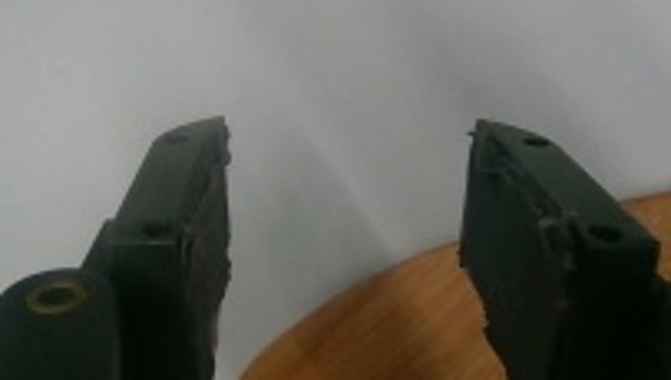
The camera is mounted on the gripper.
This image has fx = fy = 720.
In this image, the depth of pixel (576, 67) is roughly 0.164 meters.
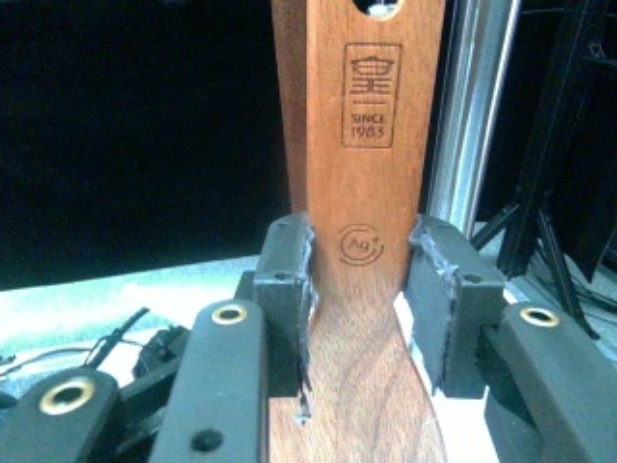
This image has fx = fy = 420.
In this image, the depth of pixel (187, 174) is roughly 1.207 meters.
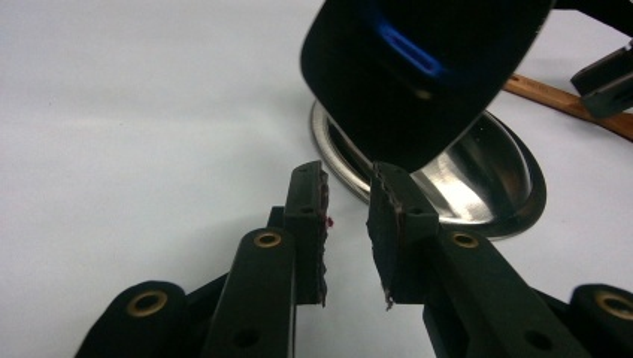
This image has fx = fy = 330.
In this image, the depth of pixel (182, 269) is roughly 0.122 meters.
